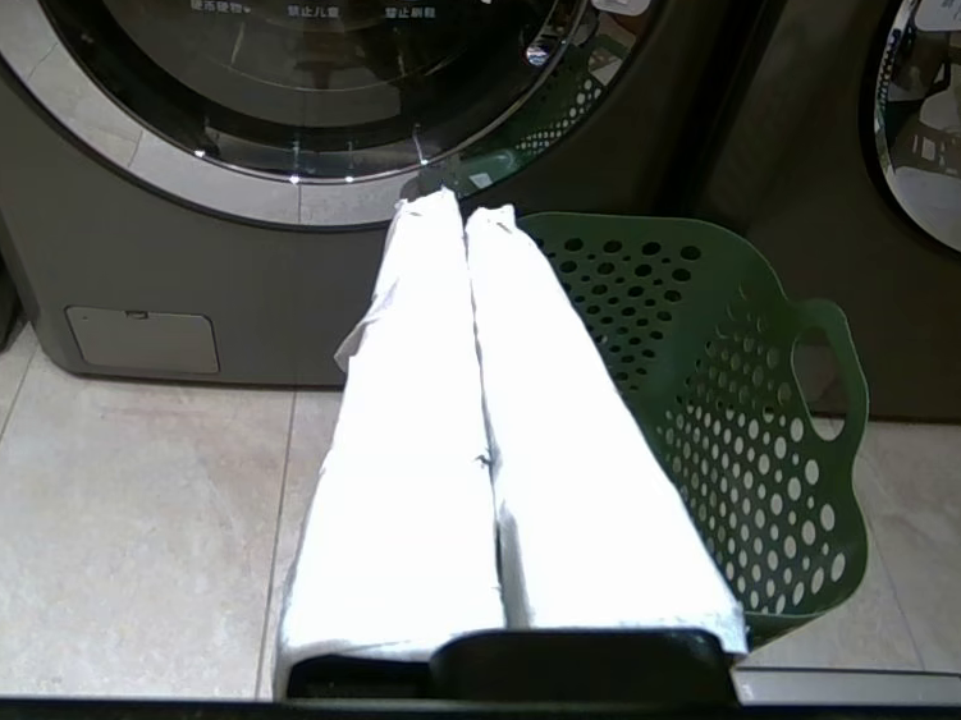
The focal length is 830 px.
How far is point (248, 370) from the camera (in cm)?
98.2
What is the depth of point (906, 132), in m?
0.693
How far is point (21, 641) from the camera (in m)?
0.822
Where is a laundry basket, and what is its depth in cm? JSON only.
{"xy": [695, 325], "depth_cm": 84.4}
